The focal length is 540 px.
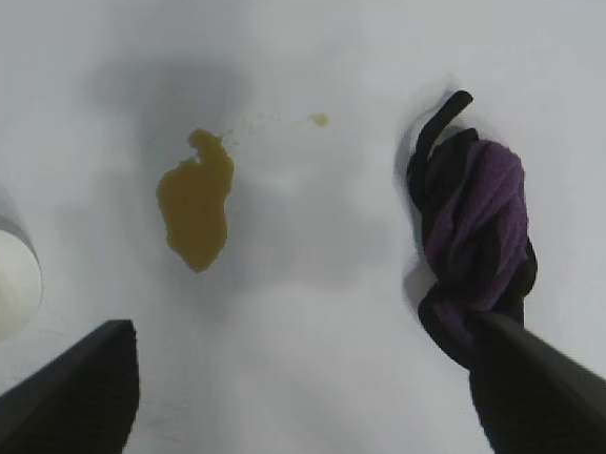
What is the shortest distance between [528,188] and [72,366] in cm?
22.4

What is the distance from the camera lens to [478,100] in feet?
0.86

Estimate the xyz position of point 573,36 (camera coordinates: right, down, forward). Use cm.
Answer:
(12.5, -8.9, 25.3)

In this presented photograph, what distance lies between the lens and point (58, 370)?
8.9 centimetres

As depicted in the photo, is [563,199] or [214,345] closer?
[563,199]

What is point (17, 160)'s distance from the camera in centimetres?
32.5

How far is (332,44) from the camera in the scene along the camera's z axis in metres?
0.28

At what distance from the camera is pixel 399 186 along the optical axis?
271mm

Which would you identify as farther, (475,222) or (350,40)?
(350,40)

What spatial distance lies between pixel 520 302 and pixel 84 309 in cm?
23.2

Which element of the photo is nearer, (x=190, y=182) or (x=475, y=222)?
(x=475, y=222)

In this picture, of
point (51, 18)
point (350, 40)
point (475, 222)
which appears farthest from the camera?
point (51, 18)

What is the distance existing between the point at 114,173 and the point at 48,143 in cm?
4.8

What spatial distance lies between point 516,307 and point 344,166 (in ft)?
0.34

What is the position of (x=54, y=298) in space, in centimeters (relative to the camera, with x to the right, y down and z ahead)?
(-14.5, 4.2, 31.5)

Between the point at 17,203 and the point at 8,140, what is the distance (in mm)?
39

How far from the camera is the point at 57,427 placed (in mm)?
82

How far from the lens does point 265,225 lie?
28.7 cm

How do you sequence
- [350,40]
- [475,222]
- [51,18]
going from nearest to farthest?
1. [475,222]
2. [350,40]
3. [51,18]

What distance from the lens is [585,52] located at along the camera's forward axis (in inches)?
9.92

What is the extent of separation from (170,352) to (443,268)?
153 millimetres

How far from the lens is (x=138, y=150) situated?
12.06 inches

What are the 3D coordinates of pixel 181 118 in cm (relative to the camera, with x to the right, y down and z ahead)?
(-6.8, -6.1, 30.0)
